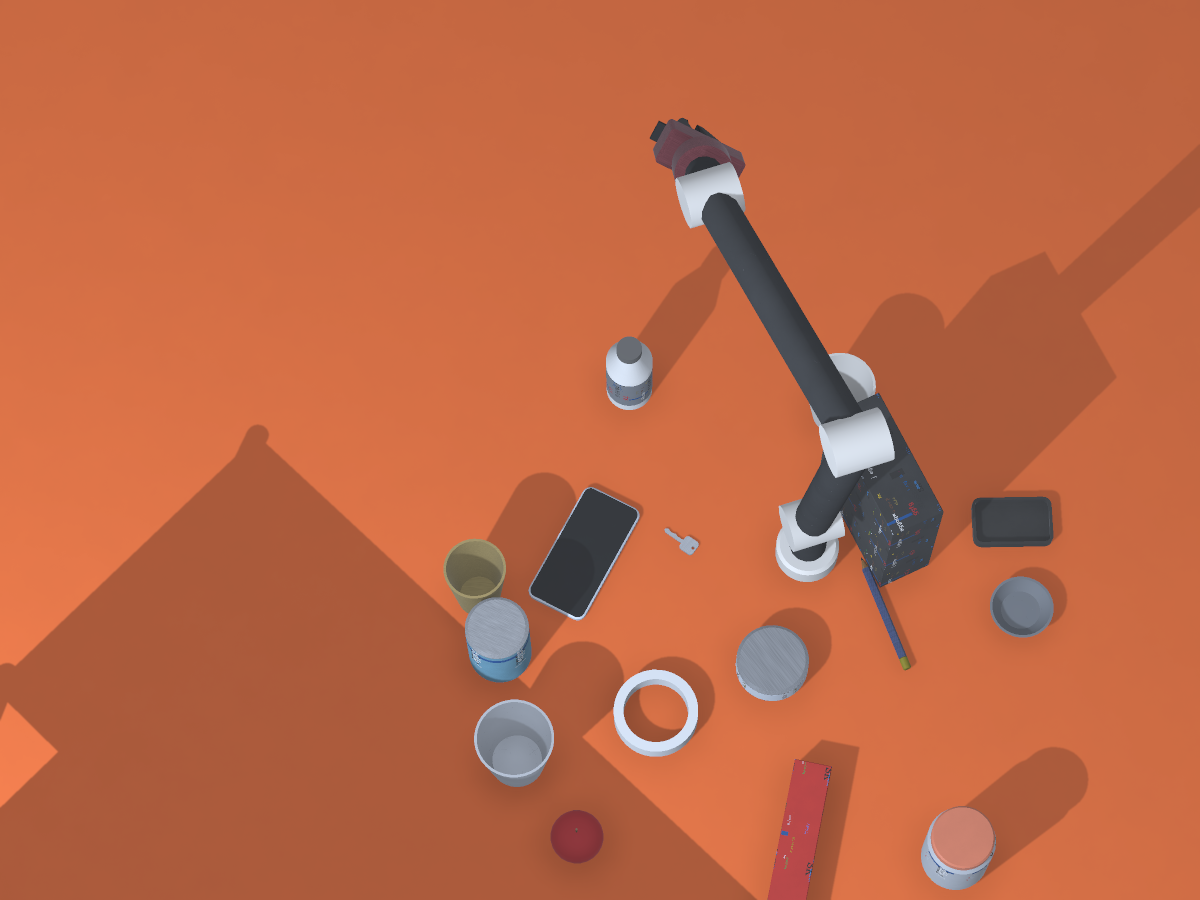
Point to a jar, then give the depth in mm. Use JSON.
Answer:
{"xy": [958, 848], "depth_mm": 3588}

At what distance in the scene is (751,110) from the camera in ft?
13.19

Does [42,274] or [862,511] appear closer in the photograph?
[862,511]

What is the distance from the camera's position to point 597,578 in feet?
12.49

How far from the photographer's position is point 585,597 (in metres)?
3.80

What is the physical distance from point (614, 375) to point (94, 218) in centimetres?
69.9

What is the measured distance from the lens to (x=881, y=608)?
3789mm

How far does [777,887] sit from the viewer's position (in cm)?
364.9

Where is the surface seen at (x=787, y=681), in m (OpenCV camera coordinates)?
(0.219, 0.270, 3.733)

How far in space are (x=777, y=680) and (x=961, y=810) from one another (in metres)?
0.28

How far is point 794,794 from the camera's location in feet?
12.09

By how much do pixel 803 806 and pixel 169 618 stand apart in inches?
30.88

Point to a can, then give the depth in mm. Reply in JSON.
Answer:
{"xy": [498, 639], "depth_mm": 3676}

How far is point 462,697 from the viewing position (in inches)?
148.29

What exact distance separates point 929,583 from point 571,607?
1.401ft

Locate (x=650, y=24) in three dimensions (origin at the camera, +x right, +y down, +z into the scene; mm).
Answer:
(64, -540, 4061)

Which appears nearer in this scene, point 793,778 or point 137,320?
point 793,778

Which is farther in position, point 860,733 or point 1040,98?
point 1040,98

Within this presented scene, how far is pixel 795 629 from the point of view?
3791mm
